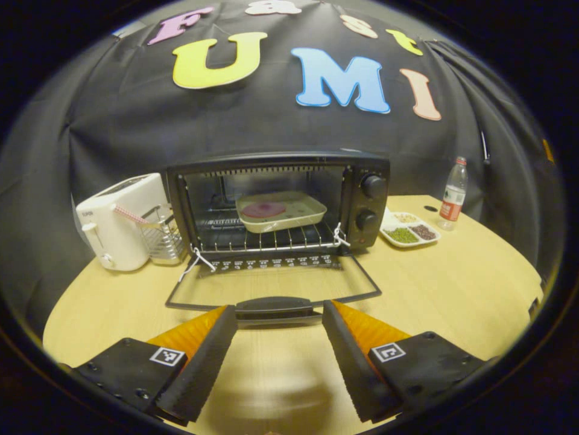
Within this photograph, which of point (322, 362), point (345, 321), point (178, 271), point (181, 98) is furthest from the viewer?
point (181, 98)

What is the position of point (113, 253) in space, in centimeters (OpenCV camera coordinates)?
(-35.1, 8.1, 25.9)

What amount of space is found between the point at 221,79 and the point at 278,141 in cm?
31.2

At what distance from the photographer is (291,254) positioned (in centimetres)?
34.2

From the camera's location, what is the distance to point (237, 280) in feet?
1.020

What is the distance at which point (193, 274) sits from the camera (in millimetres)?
318

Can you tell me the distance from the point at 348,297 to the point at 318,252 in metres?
0.123

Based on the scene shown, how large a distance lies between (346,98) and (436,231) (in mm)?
543

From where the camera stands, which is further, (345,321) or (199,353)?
(345,321)

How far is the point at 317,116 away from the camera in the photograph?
0.533 meters

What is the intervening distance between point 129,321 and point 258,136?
1.995ft

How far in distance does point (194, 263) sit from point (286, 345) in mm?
221

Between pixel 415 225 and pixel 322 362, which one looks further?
pixel 415 225

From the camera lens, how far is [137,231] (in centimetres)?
29.6

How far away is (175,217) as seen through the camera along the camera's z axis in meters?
0.294

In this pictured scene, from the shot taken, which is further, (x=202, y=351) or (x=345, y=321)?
(x=345, y=321)

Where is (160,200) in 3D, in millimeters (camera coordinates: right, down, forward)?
(-324, -50, 405)

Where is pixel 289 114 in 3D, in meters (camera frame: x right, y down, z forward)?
(0.008, -0.361, 0.519)

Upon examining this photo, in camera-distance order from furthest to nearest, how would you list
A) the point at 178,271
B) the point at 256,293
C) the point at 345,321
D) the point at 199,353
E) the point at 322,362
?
1. the point at 178,271
2. the point at 256,293
3. the point at 322,362
4. the point at 345,321
5. the point at 199,353

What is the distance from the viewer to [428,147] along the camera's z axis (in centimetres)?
61.5

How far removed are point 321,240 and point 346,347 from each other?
26.2cm

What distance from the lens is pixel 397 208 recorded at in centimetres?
56.7

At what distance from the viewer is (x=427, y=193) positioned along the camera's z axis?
0.701m
